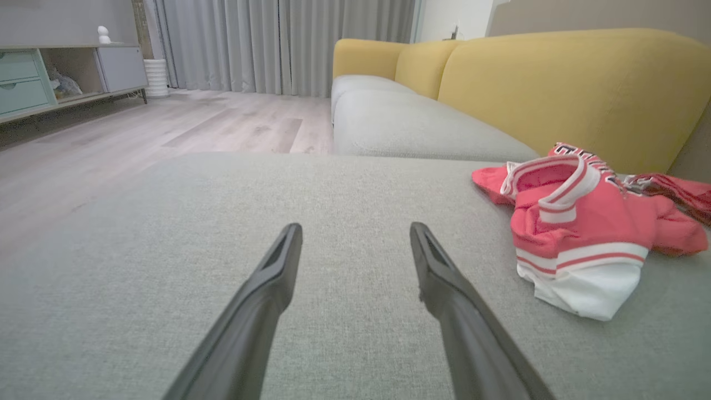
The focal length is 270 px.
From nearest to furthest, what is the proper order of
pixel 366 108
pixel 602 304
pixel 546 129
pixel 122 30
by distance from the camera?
pixel 602 304 → pixel 546 129 → pixel 366 108 → pixel 122 30

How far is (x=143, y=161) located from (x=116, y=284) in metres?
1.464

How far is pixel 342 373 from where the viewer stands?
0.542 ft

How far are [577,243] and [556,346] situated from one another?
0.287 ft

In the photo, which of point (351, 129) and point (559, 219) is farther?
point (351, 129)

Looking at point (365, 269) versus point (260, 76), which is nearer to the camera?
point (365, 269)

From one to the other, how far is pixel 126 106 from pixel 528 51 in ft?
10.014

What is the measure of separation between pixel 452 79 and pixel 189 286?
158.9 cm

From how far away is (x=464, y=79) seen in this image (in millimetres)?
1300

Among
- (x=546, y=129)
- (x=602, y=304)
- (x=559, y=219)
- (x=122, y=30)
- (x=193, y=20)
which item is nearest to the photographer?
(x=602, y=304)

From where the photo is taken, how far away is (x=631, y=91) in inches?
23.12

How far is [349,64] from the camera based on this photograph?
265.3 centimetres

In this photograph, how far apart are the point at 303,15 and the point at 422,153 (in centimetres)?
337.2

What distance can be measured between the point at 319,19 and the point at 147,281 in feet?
12.430

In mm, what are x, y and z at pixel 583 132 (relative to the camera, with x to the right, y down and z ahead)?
(586, -204, 673)

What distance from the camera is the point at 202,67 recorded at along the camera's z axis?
3.293 metres

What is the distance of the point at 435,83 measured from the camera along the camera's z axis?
5.458 ft

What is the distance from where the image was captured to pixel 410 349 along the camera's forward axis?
18.0 cm

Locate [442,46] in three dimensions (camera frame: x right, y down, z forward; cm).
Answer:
(53.5, -100.7, 162.5)

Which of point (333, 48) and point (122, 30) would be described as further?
point (333, 48)

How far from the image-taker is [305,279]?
218mm

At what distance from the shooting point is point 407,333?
18.8cm

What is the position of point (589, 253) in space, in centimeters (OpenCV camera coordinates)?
(19.4, 3.4, 21.7)
